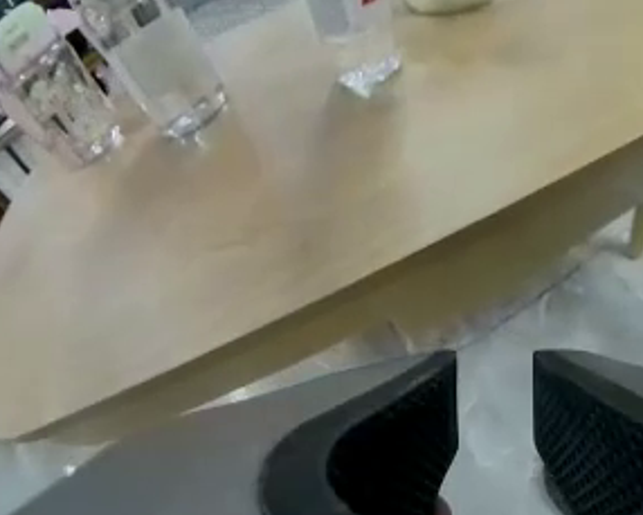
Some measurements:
The spot at pixel [207, 358] or the spot at pixel [596, 311]: which one is farther away from the camera?
the spot at pixel [596, 311]
What's the range from the camera to the spot at pixel [381, 106] (cm)?
24.6 centimetres
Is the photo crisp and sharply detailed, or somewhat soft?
The photo is somewhat soft and blurry, with little fine detail.
camera to the coffee table seen at [369, 199] distance pls
Report lengths in cm.
20.4 centimetres
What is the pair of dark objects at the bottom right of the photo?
They are the black, textured fingers of a gripper.
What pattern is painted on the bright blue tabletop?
The tabletop isn't blue; it's plain light tan.
